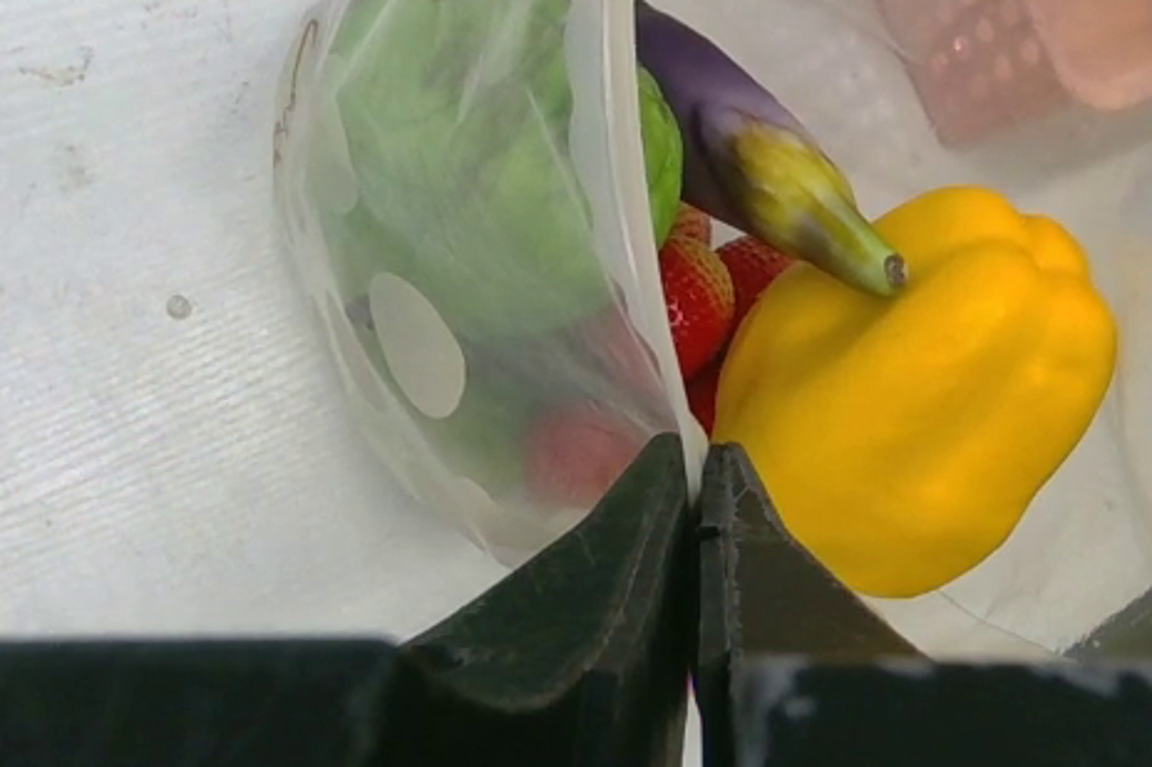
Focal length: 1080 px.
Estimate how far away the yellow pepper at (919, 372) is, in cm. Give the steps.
True span ≈ 6.5 cm
Endpoints: (815, 269), (1037, 490)
Span in pixels = sqrt((1037 - 815)^2 + (490 - 269)^2) = 313 px
Depth = focal length * true span / span in pixels = 1080 * 6.5 / 313 = 22.4 cm
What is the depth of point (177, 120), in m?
0.319
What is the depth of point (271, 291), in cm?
32.1
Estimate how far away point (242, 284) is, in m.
0.319
